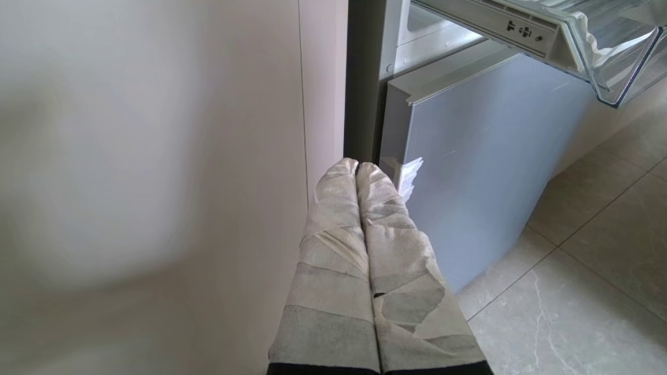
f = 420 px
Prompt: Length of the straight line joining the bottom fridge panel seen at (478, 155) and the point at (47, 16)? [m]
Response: roughly 0.605m

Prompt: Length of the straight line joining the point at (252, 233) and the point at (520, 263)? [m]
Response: roughly 0.947m

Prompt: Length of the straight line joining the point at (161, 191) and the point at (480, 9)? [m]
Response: roughly 0.398m

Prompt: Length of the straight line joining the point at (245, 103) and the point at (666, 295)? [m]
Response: roughly 1.315m

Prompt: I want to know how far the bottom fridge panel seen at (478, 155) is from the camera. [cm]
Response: roughly 70.6cm

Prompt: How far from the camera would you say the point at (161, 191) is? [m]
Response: roughly 0.447m

